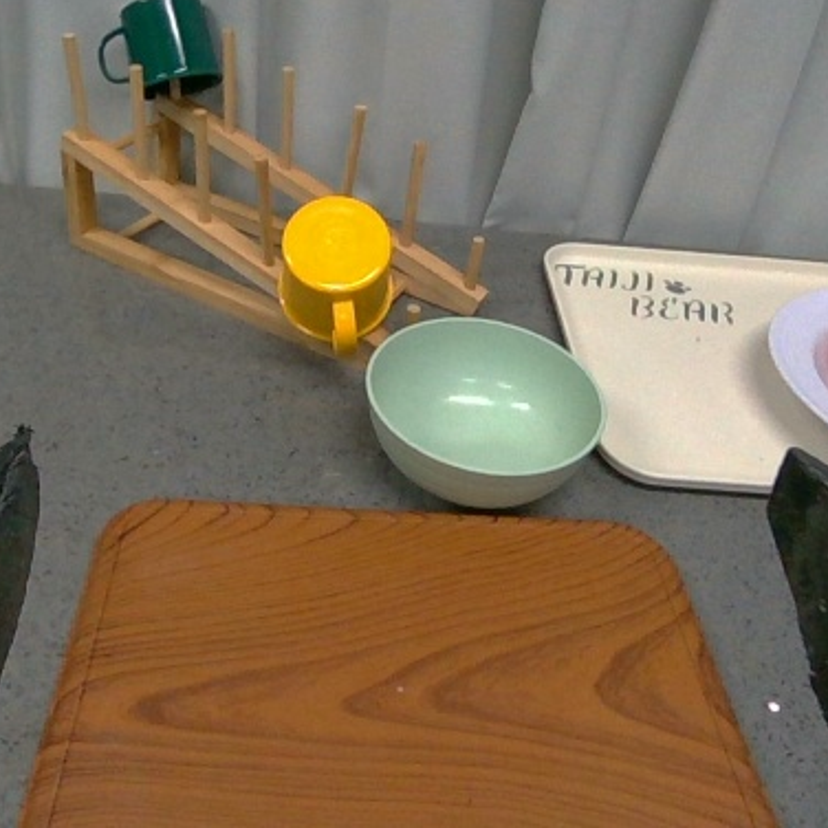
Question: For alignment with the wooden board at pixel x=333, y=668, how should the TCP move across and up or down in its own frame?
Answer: left by 0.2cm / down by 27.2cm

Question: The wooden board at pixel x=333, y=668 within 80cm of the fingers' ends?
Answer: yes

